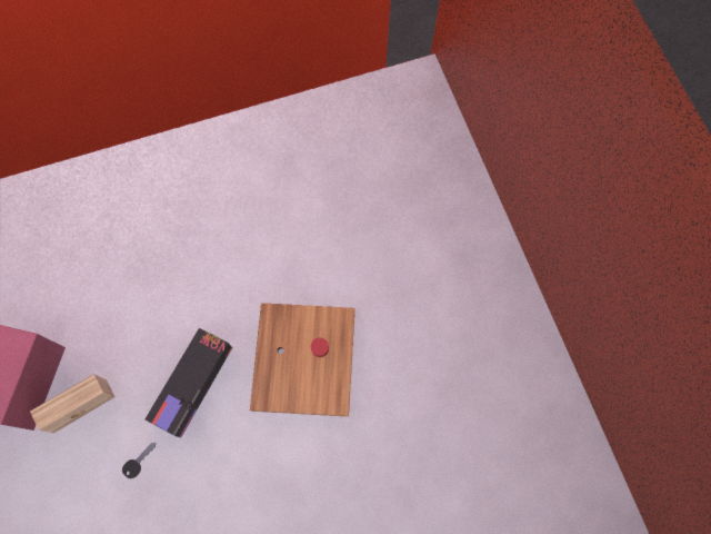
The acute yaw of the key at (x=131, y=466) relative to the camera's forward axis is 40 deg.
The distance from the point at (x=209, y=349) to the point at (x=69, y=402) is 15.0 cm.
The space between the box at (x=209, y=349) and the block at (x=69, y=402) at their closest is 5.0 cm.
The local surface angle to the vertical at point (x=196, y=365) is 90 deg.
